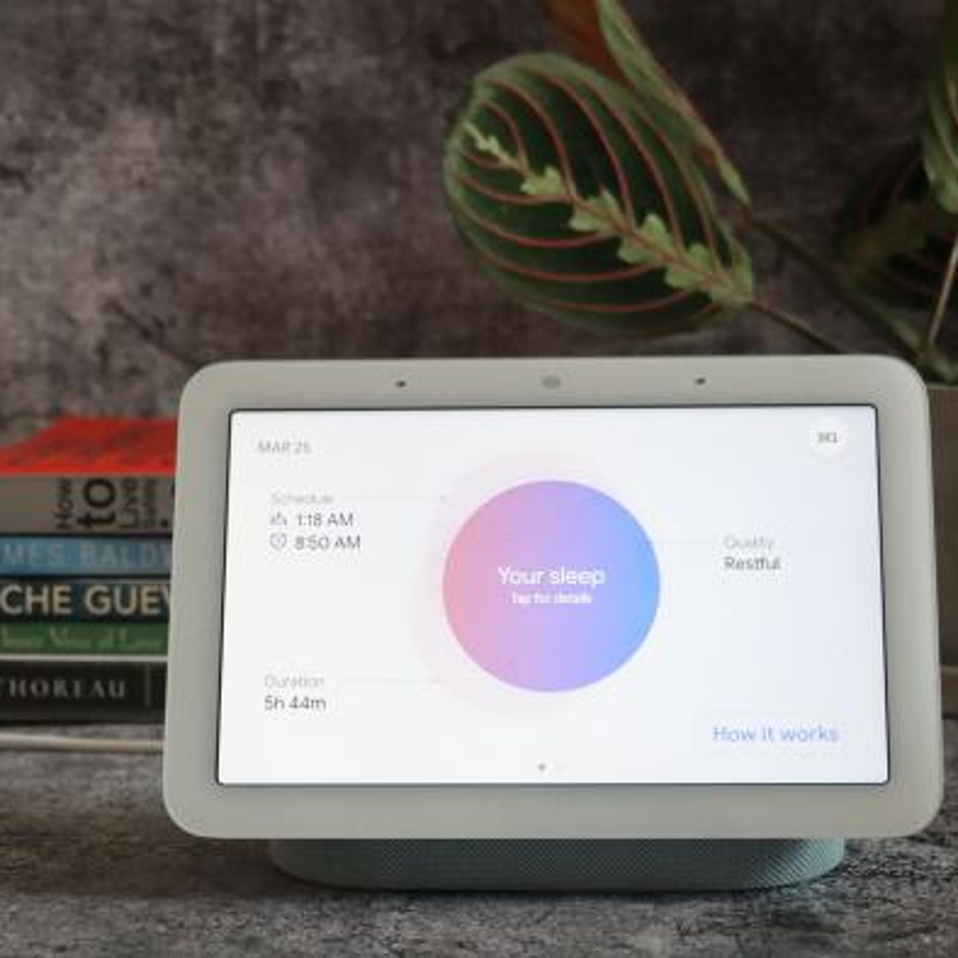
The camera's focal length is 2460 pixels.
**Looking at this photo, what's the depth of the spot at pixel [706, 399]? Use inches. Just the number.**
23.7

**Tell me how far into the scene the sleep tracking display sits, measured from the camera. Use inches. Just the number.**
23.2

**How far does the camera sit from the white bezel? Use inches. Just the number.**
23.0

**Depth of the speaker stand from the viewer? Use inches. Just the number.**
23.3

